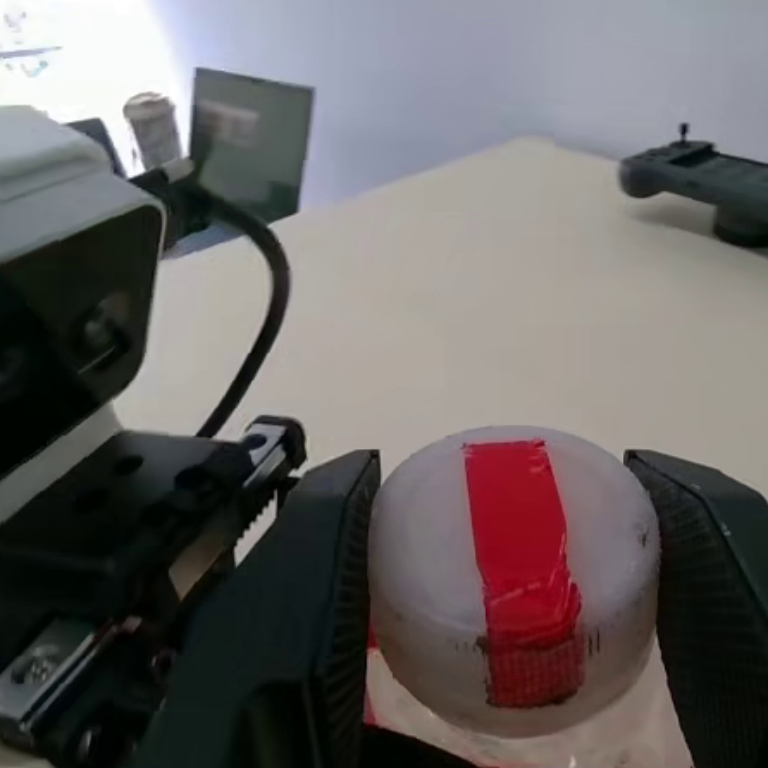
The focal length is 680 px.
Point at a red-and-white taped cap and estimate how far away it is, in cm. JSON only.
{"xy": [514, 565], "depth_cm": 7.9}
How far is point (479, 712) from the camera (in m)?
0.08
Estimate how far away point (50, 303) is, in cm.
9.5
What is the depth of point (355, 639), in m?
0.07
